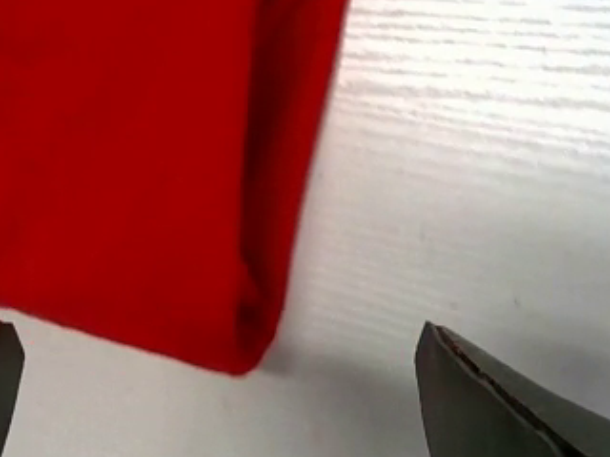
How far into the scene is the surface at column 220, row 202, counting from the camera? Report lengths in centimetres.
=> 22.0 centimetres.
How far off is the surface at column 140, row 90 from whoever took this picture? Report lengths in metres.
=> 0.232 metres.
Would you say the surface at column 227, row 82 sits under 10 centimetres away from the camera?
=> No.
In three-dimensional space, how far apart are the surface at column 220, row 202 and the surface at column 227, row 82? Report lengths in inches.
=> 1.4 inches.
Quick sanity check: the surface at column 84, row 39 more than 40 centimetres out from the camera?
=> No.
